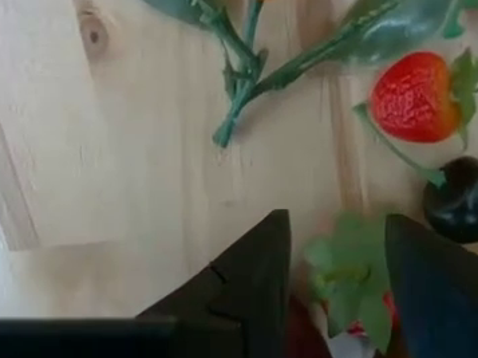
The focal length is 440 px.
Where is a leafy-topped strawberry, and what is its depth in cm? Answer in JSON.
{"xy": [352, 291], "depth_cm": 14.0}
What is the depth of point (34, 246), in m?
0.147
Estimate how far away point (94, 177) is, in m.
0.139
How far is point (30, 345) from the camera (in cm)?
3.5
